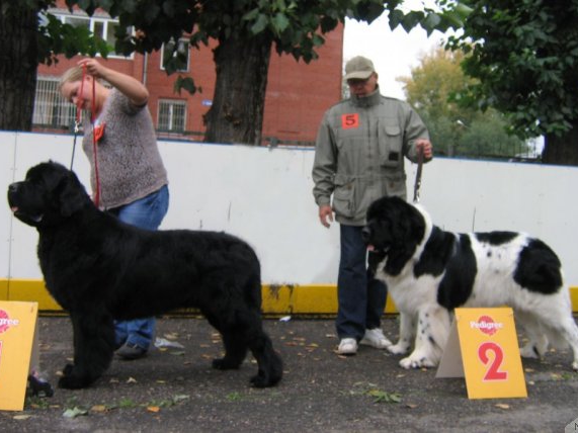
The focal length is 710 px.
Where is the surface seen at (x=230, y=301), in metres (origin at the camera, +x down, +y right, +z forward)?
(0.55, -0.38, 4.62)

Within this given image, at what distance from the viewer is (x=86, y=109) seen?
5194mm

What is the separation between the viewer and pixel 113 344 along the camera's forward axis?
451 cm

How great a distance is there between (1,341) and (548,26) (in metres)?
9.71

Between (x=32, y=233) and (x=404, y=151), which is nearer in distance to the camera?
(x=404, y=151)

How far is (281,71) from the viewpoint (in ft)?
116

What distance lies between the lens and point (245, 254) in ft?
15.5

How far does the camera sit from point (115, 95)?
5.07 m

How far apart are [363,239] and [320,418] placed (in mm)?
1557

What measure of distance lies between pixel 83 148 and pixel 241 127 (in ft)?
8.98

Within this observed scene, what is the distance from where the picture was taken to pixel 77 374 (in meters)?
4.47

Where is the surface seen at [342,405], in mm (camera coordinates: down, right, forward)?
(1151, 327, 4336)

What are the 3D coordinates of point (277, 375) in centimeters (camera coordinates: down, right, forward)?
(106, -7, 472)

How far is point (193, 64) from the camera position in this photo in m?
32.7

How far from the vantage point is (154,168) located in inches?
207

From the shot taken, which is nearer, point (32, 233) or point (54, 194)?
point (54, 194)

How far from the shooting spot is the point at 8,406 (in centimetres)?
401

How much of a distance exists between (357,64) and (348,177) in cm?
91

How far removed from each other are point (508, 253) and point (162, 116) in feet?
96.0

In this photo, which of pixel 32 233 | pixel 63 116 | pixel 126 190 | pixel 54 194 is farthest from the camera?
pixel 63 116

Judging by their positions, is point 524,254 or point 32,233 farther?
point 32,233

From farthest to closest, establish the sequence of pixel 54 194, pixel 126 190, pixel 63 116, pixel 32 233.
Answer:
pixel 63 116 → pixel 32 233 → pixel 126 190 → pixel 54 194

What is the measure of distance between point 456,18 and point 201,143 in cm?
281
